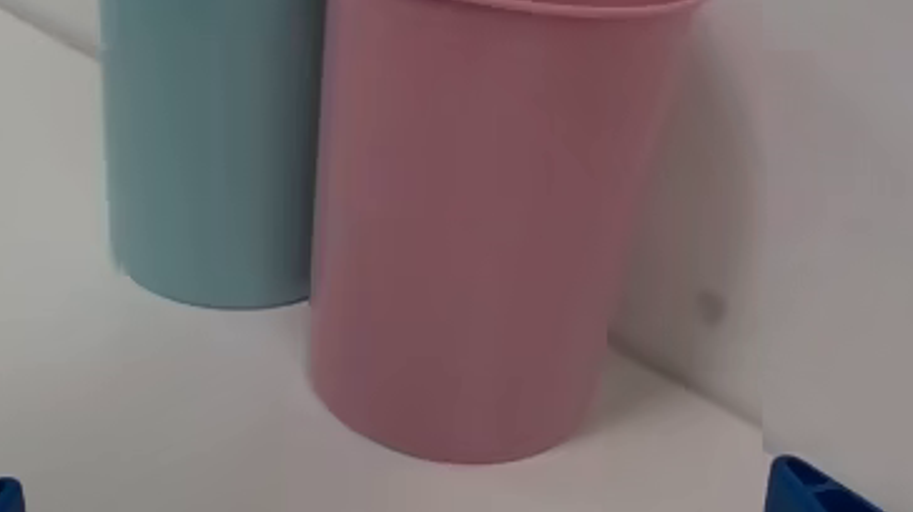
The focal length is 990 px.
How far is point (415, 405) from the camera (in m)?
0.454
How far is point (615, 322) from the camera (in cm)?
56.1
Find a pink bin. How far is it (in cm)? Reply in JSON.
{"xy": [487, 136], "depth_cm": 38.3}
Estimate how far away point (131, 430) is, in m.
0.461
